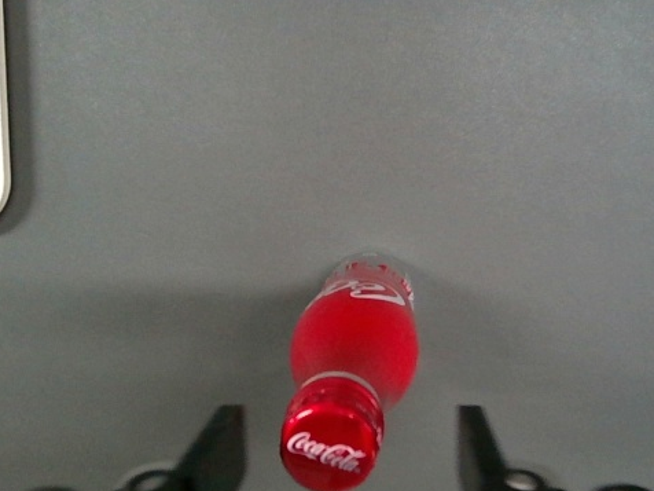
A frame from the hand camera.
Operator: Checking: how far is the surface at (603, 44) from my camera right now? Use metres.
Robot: ~0.281 m.
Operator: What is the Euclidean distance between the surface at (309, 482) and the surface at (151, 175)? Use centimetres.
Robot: ~23.6 cm.
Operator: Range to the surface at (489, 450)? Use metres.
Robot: ~0.115 m.
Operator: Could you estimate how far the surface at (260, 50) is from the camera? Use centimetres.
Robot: ~30.4 cm.
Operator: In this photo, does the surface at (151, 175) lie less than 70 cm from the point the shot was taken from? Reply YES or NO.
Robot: YES.
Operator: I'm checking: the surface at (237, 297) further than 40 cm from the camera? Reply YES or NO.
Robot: NO.
